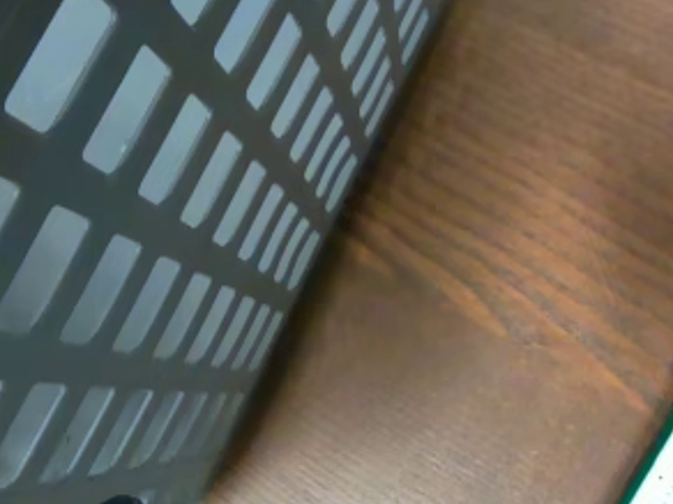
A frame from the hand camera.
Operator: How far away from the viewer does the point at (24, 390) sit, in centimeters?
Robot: 17.9 centimeters, roughly.
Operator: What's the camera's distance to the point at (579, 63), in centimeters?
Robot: 35.9 centimeters, roughly.
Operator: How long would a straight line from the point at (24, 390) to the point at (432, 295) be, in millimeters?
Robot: The distance is about 207 millimeters.
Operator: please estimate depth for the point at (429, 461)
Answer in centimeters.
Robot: 33.2 centimeters, roughly.
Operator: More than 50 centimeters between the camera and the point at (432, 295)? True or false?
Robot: False.
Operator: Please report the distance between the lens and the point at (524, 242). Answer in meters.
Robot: Roughly 0.345 meters.
